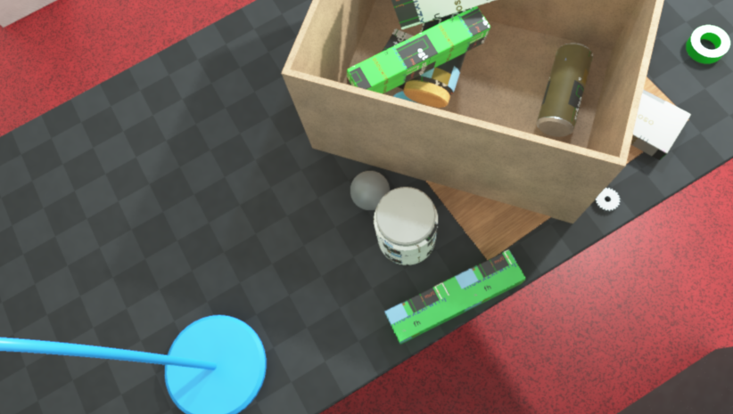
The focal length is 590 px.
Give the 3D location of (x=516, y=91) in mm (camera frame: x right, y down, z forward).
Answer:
(231, -178, 901)

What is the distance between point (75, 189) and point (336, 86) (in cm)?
49.0

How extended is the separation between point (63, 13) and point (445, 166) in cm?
189.8

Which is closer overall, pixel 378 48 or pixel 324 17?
pixel 324 17

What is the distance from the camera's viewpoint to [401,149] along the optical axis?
78.7 centimetres

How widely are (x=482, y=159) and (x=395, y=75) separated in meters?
0.153

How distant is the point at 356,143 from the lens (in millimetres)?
824

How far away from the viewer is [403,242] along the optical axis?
72.8 centimetres

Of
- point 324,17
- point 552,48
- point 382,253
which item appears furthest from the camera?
point 552,48

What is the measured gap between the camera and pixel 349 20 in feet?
2.831

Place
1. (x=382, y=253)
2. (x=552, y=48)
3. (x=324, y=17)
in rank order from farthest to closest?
(x=552, y=48)
(x=382, y=253)
(x=324, y=17)

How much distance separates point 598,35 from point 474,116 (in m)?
0.224

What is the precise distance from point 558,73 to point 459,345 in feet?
3.247

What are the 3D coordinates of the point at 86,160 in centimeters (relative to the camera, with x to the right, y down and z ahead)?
(-44.2, -7.3, 92.6)

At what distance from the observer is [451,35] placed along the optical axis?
2.468ft

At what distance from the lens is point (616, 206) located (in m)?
0.828

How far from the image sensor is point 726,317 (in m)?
1.617

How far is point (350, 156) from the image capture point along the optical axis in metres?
0.879

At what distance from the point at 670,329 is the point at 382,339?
1.164m

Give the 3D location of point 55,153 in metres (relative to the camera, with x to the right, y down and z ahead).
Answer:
(-0.495, -0.085, 0.935)

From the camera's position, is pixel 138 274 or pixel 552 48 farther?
pixel 552 48

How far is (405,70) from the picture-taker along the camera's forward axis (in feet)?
2.439
